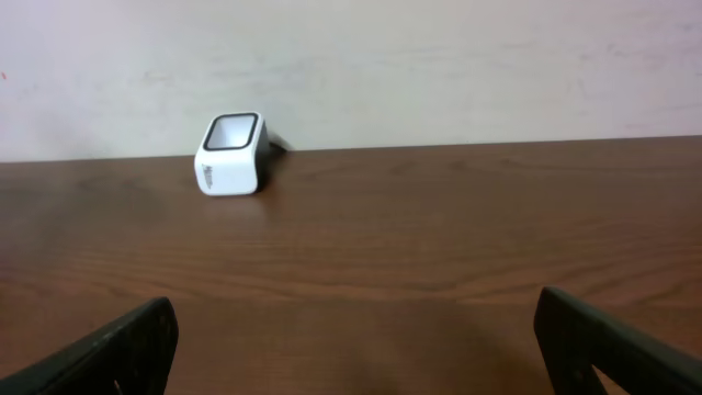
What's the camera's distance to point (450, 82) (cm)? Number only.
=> 53.7
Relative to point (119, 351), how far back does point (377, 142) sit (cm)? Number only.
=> 52.6
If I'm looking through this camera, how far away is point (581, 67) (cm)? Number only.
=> 50.6
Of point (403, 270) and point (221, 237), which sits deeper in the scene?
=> point (221, 237)
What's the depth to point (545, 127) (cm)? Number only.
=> 55.4
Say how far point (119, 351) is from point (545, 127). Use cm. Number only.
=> 61.5
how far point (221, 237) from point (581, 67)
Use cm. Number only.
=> 54.6
